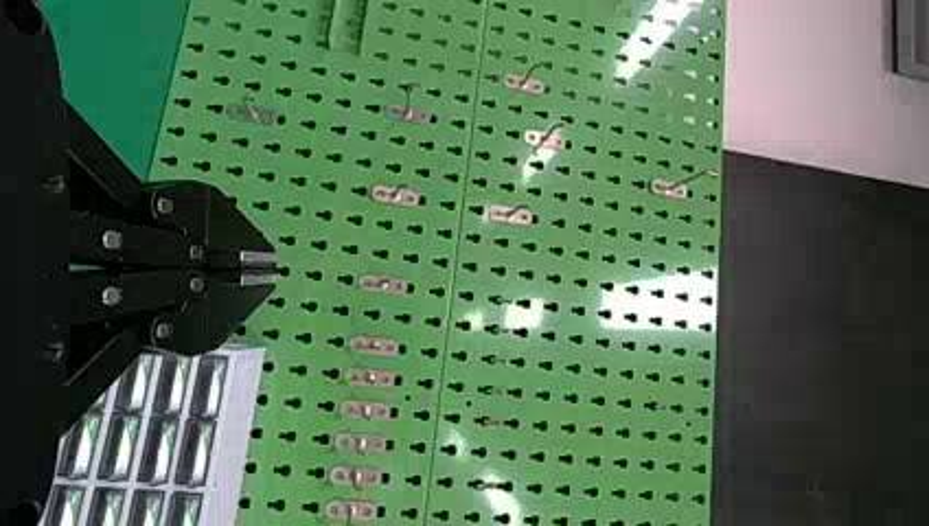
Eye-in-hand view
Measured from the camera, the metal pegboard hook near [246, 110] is 30.4 in away.
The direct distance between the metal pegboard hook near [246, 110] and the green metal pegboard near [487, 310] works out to 20.3 in.
